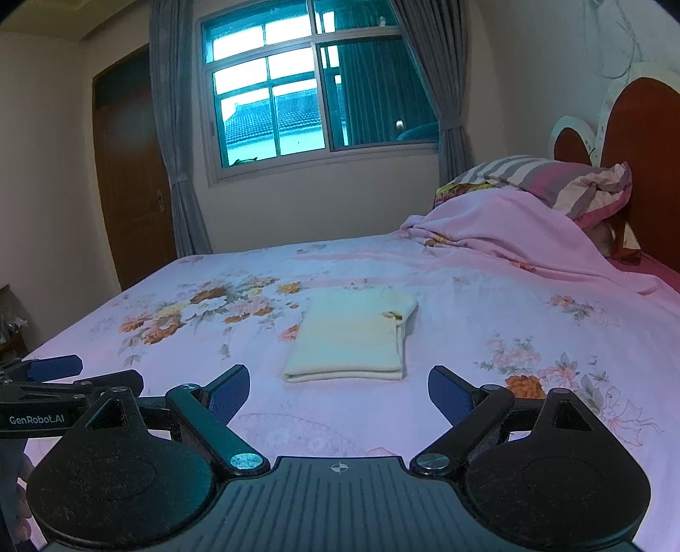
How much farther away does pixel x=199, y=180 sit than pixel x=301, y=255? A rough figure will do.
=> 3 feet
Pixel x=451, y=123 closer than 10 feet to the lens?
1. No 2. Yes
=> 2
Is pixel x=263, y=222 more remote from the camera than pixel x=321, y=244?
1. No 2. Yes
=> 2
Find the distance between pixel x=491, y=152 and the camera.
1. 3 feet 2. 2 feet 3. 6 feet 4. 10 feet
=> 3
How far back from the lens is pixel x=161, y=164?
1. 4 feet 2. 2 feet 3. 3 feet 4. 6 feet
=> 4
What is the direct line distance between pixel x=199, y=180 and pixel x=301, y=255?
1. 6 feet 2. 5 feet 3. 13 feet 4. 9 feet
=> 2
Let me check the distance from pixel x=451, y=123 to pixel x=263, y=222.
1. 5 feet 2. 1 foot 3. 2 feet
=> 1
